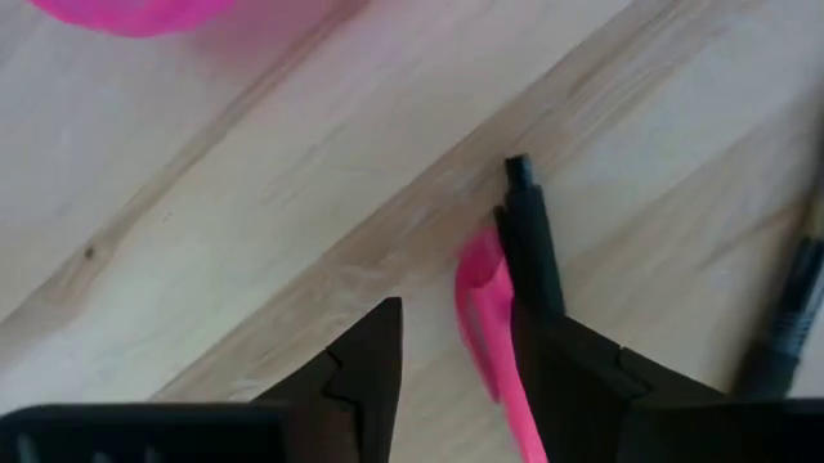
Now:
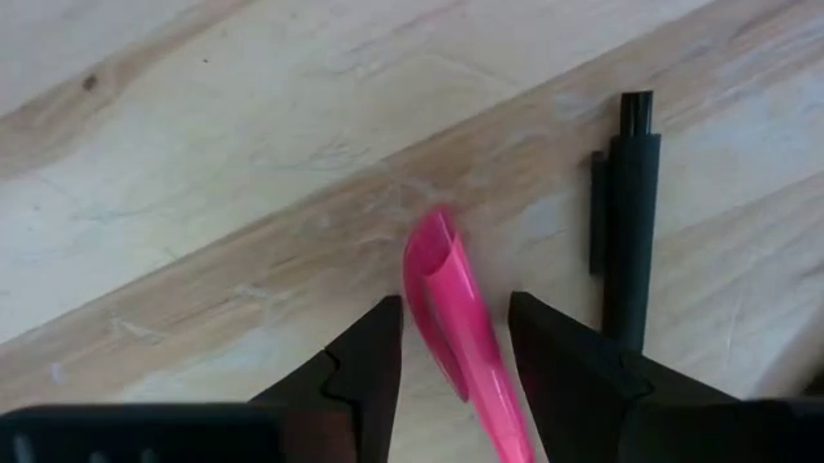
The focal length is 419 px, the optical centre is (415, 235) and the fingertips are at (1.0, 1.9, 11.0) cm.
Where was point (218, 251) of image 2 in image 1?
[213, 357]
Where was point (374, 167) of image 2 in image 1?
[314, 266]
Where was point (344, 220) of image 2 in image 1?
[303, 311]
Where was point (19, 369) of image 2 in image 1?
out of view
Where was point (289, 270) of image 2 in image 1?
[271, 360]
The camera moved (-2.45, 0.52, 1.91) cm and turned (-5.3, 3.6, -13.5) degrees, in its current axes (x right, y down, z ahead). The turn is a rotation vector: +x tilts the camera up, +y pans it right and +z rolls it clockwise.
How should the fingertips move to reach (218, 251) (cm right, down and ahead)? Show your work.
Same point in image 1: (213, 357)
Lens distortion: small
With the camera's turn undone = (213, 357) rotated by (5.3, -3.6, 13.5) degrees = (164, 266)
Disparity in x = 164 - 218 = -54 px
Pixels from centre = 164 - 415 = -251 px
Depth = (focal length * move right - pixels from centre * move ahead) / disparity = (419 * (-2.45) - (-251) * 1.91) / (-54) = (-1026.55 - (-479.41)) / (-54) = -547.14 / (-54) = 10.1 cm
Right of the camera = (x - centre x) * depth / focal length = (218 - 415) * 10.1 / 419 = -4.7 cm
Down from the camera = (y - centre y) * depth / focal length = (251 - 235) * 10.1 / 419 = 0.4 cm
From the fingertips = (right, down, depth) - fingertips = (-4.7, 0.4, 10.1) - (1.0, 1.9, 11.0) = (-5.7, -1.5, -0.9) cm
Between the fingers? no
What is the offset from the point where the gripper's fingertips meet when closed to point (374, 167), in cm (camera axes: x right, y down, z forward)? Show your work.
Same point in image 1: (314, 266)
Lens distortion: small
With the camera's turn undone = (314, 266) rotated by (5.3, -3.6, 13.5) degrees = (286, 200)
Disparity in x = 286 - 374 = -88 px
Pixels from centre = 286 - 415 = -129 px
Depth = (focal length * move right - pixels from centre * move ahead) / disparity = (419 * (-2.45) - (-129) * 1.91) / (-88) = (-1026.55 - (-246.39)) / (-88) = -780.16 / (-88) = 8.9 cm
Right of the camera = (x - centre x) * depth / focal length = (374 - 415) * 8.9 / 419 = -0.9 cm
Down from the camera = (y - centre y) * depth / focal length = (167 - 235) * 8.9 / 419 = -1.4 cm
From the fingertips = (right, down, depth) - fingertips = (-0.9, -1.4, 8.9) - (1.0, 1.9, 11.0) = (-1.9, -3.3, -2.1) cm
Between the fingers? no
